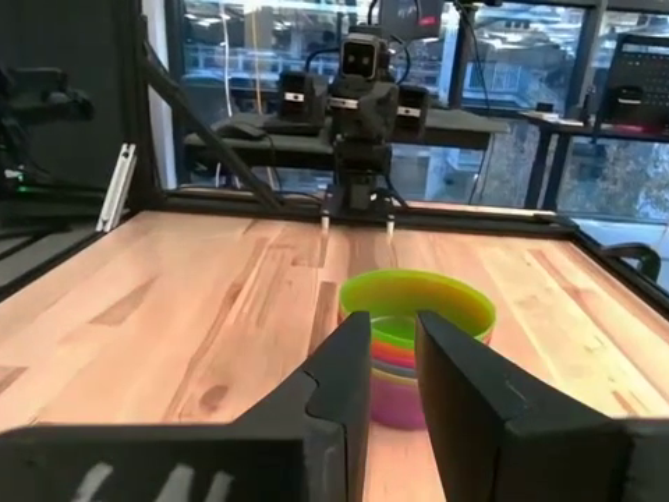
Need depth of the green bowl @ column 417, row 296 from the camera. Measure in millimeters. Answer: The camera is 383 mm from the green bowl @ column 417, row 296.
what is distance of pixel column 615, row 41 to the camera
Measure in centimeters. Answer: Close to 196.9 cm.
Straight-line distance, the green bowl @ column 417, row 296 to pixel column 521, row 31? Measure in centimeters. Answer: It comes to 360.9 cm.
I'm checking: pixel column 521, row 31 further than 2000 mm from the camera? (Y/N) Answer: Y
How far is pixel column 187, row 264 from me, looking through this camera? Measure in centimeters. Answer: It's roughly 57.6 cm from the lens.
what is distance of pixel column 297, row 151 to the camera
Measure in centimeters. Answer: 109.1 cm from the camera.
